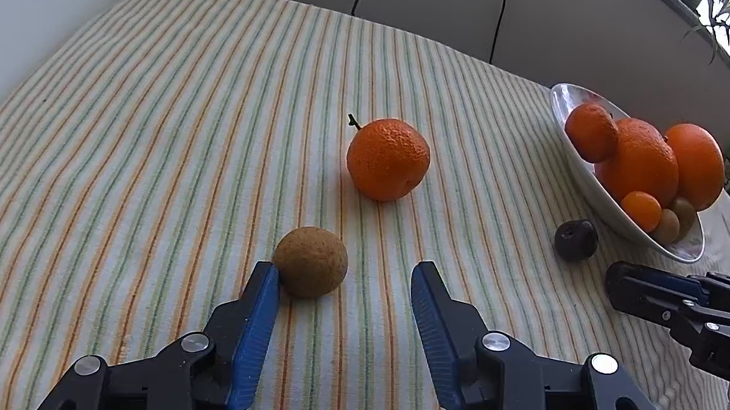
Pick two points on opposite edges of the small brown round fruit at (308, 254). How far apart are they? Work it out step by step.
Physical size ≈ 2.4 cm
Edge pixels: (297, 228), (325, 294)
Size in pixels = √((325 − 297)² + (294 − 228)²) = 72 px
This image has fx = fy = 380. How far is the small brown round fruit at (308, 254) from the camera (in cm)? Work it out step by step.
Depth = focal length × physical size / size in pixels = 380 × 2.4 / 72 = 12.7 cm
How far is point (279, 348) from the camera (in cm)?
11.1
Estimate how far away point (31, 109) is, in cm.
14.5
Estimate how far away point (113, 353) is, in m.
0.09
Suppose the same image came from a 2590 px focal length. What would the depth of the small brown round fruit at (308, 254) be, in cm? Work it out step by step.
Depth = focal length × physical size / size in pixels = 2590 × 2.4 / 72 = 86.3 cm
